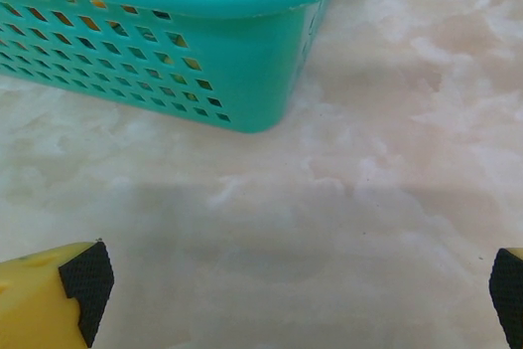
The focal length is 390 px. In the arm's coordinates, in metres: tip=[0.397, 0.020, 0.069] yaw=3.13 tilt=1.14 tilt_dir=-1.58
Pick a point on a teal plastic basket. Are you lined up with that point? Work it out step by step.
Teal plastic basket: pixel (190, 42)
Where the gripper would land if lowered vertically: (299, 321)
Error right in the picture ≈ -0.034 m
Error up in the picture ≈ 0.061 m
Picture right, in the arm's axes = (cos(yaw), sin(yaw)) = (cos(3.13), sin(3.13)) = (-1.000, 0.012)
Picture up, in the arm's axes = (-sin(yaw), cos(yaw)) = (-0.012, -1.000)
Move = error right · picture right + error up · picture up = -0.034 · (-1.000, 0.012) + 0.061 · (-0.012, -1.000) = (0.033, -0.061) m
Target = tip + move = (0.397, 0.020) + (0.033, -0.061) = (0.430, -0.041) m
Distance to move = √(0.033² + (-0.061)²) = 0.069 m
Lined up (within 0.02 m)? 0.069 ≥ 0.02, so no
